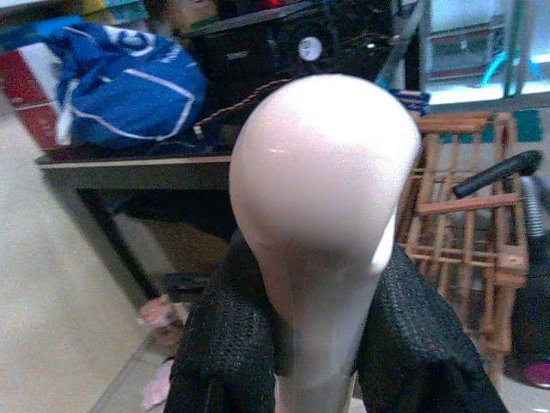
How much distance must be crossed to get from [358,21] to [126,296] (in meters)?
0.986

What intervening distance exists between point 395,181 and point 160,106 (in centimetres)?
63.5

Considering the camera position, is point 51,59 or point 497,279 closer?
point 497,279

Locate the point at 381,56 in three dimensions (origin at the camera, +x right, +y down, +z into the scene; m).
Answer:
(0.234, -0.339, 0.787)

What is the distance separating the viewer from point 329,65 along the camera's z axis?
29.72 inches

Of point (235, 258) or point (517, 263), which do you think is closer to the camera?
point (235, 258)

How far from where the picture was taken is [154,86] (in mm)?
624

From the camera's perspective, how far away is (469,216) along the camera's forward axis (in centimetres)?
63.4

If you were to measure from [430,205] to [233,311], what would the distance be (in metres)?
0.661

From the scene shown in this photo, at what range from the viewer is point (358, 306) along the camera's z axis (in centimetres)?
6.1

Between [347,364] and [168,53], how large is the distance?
0.767m

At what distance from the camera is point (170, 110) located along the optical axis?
62.8cm

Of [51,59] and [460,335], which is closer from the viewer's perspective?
[460,335]

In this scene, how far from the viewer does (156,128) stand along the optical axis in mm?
637

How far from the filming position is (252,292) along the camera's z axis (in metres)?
0.065

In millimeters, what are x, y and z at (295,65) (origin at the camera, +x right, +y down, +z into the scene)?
(37, -313, 777)

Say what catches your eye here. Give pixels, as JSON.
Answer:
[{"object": "broom handle", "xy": [318, 172]}]

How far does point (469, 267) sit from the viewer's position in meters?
0.556
